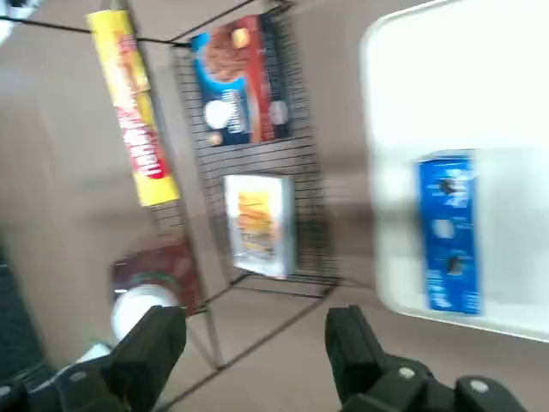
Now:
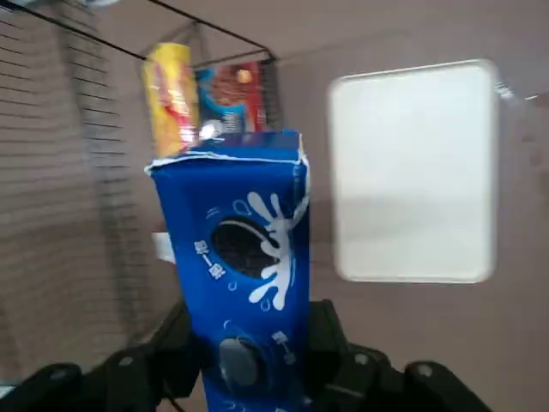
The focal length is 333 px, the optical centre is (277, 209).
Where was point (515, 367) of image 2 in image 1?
out of view
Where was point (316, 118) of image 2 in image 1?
[347, 84]
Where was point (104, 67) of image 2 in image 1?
hidden
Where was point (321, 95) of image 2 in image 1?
[353, 50]
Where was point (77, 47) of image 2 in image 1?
hidden
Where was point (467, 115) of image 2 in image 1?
out of view
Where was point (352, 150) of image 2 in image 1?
[402, 130]
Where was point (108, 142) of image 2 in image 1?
hidden
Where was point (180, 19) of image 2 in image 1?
out of view
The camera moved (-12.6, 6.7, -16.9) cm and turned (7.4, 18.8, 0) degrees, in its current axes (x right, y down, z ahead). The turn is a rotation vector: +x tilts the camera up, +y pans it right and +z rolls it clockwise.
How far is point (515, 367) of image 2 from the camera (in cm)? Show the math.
Match in image 1: out of view, so can't triangulate
Depth ≈ 59.6 cm
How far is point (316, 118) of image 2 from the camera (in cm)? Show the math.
Match in image 1: (347, 84)
Lens distortion: small
Without the rotation = (347, 84) rotated by (-7.4, -18.8, 0) degrees = (236, 133)
Disparity in x = 236 - 316 = -80 px
Pixels from centre = 236 - 277 = -41 px
Depth = (focal length × move right - pixels from centre × move ahead) / disparity = (333 × (-12.6) - (-41) × (-16.9)) / (-80) = (-4195.8 - 692.9) / (-80) = -4888.7 / (-80) = 61.1 cm
